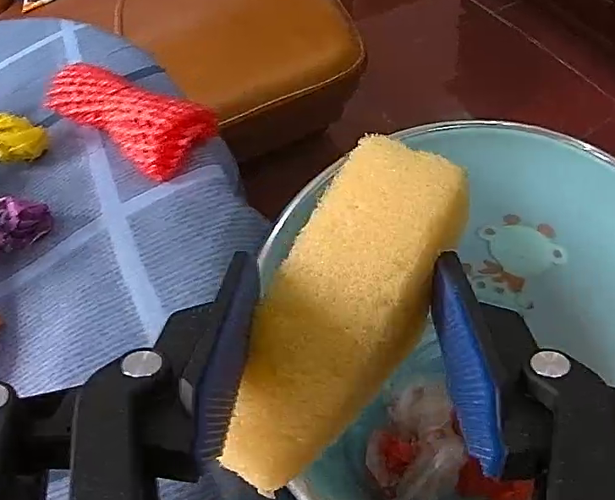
Q: How far is the blue checked cloth at x=105, y=223 from where the picture was taken (centimetres)?
A: 24.2 cm
Q: How far is it from the yellow sponge at x=349, y=301 over to point x=192, y=332 (centimetres)?
A: 3.6 cm
Q: Not the pixel distance, the real one: how far is the light blue basin at x=595, y=258 from the blue checked cloth at x=105, y=223 (centimetres)?
A: 27.2 cm
Q: Where along the depth axis is the light blue basin at x=595, y=258, counting from the camera (centimetres)?
A: 28.0 cm
Q: What's the distance from my viewpoint to the yellow sponge at x=349, y=301 (centimetres)?
A: 11.4 cm
Q: what depth is point x=375, y=266 at
(in centimetres)
A: 11.5 cm
Q: depth check: point x=539, y=98 vs point x=192, y=332, which is farther
A: point x=539, y=98
Q: closer to camera: point x=45, y=145 or point x=14, y=374?
A: point x=14, y=374
